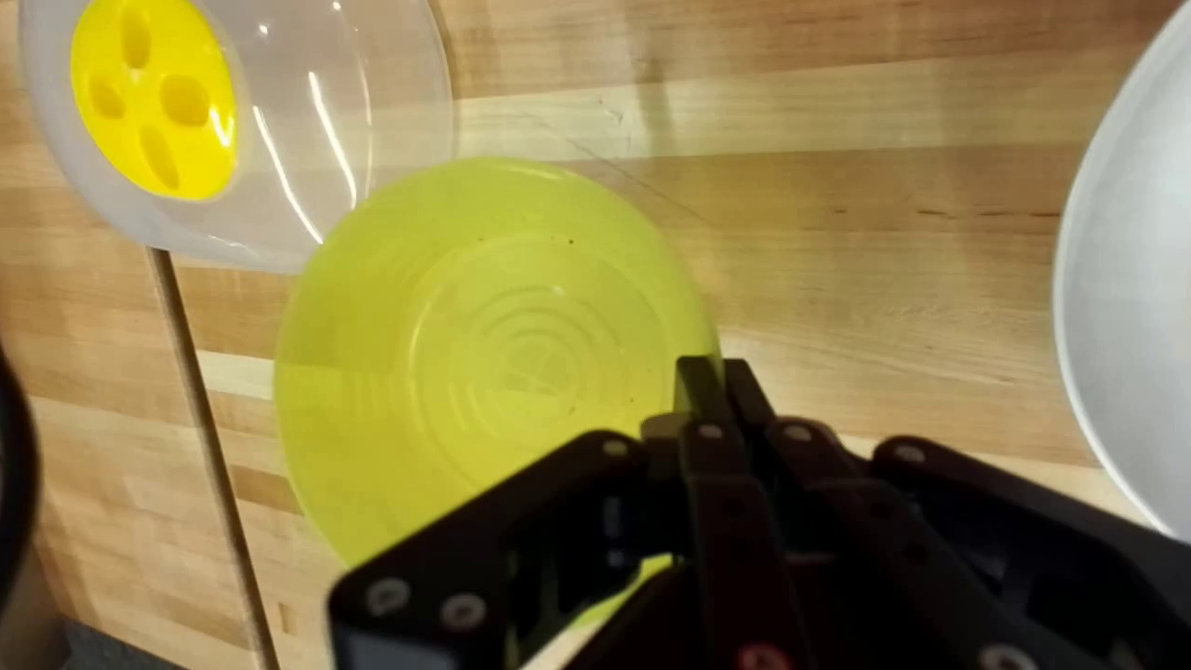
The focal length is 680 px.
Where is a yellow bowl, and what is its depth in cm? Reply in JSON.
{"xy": [494, 314], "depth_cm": 20.4}
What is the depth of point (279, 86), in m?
0.320
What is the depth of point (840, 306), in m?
0.244
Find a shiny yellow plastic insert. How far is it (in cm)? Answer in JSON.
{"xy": [151, 80], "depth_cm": 28.4}
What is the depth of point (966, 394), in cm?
23.5
